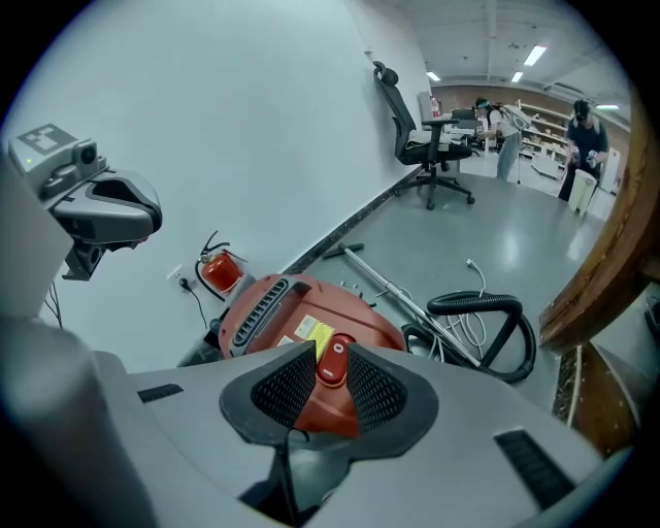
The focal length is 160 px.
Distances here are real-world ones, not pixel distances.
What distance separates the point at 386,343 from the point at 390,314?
19.09 inches

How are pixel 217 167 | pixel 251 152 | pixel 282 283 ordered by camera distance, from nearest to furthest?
pixel 282 283 → pixel 217 167 → pixel 251 152

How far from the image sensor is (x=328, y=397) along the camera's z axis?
134 millimetres

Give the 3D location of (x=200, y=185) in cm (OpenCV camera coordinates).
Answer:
(-50.2, -30.8, 45.2)

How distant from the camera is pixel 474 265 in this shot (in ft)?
2.02

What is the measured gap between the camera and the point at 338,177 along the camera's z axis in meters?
0.90

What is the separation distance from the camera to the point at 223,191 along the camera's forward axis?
0.52 metres

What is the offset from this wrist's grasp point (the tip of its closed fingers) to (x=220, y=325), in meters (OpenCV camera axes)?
(-0.188, 0.051, 0.122)

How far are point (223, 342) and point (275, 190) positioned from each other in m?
0.68

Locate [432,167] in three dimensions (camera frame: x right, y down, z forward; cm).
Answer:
(85.5, -83.6, 106.3)

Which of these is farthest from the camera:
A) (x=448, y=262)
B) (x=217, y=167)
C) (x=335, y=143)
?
(x=335, y=143)

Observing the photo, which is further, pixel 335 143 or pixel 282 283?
pixel 335 143

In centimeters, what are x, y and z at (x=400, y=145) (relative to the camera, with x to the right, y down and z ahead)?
(51.0, -89.1, 93.8)

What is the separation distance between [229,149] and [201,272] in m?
0.50

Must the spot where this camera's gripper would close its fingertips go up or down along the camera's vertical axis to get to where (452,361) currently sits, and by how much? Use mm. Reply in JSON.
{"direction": "down", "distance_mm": 258}

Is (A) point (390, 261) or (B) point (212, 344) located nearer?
(B) point (212, 344)

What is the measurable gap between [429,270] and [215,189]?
40.08 inches

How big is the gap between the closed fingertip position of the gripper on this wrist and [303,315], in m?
0.11

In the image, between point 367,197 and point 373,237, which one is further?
point 367,197

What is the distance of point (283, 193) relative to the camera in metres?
0.70

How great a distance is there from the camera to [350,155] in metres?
0.89

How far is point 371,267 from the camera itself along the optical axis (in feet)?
2.71

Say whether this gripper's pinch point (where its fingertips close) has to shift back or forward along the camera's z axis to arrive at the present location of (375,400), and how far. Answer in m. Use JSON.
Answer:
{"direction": "back", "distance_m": 0.035}

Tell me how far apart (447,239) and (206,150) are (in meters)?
1.26

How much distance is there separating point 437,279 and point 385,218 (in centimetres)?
66.1

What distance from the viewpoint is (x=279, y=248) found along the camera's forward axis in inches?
31.27

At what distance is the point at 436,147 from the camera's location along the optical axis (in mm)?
765
